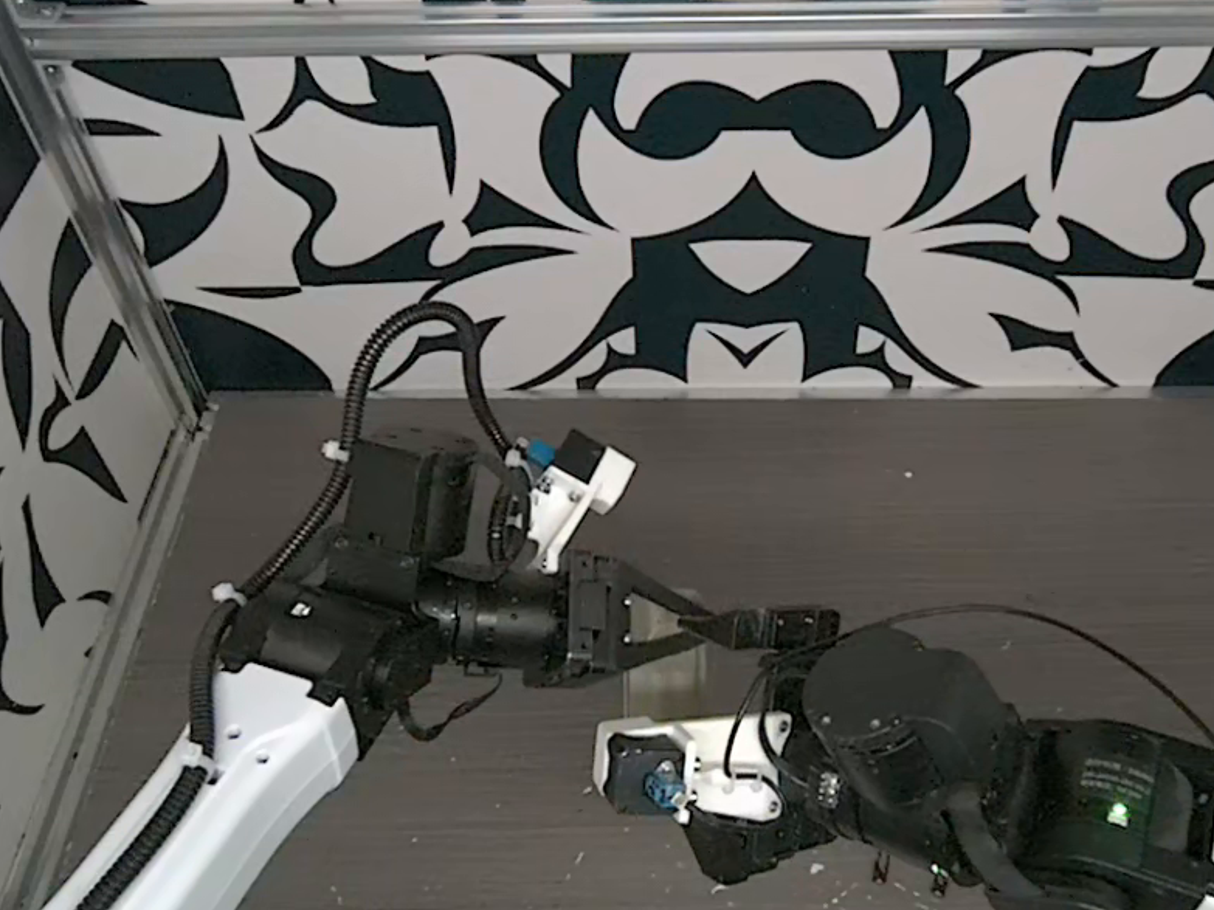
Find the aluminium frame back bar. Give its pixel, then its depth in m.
(740, 30), 0.957 m
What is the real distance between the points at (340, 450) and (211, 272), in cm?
65.6
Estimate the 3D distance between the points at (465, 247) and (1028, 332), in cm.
57.9
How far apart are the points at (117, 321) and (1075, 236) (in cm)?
94.0
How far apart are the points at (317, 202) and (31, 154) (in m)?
0.23
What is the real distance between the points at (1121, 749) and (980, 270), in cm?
77.4
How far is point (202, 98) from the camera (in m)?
1.02
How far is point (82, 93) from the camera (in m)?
1.01
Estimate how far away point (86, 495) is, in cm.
111.0
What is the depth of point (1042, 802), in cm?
48.4
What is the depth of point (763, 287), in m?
1.18
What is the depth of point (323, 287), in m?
1.17
